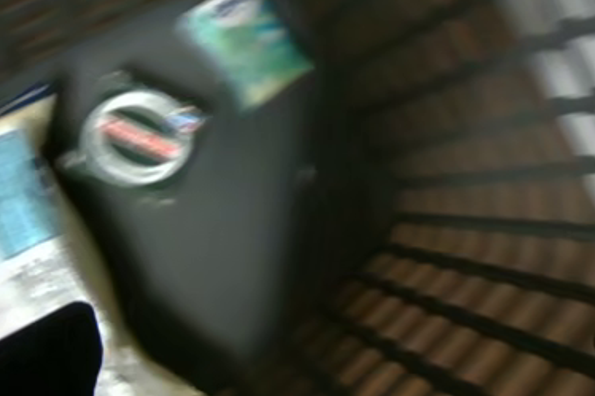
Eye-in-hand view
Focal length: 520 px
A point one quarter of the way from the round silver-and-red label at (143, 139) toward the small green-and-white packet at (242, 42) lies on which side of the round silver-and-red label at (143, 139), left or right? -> right
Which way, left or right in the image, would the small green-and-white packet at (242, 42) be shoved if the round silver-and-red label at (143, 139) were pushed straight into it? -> right
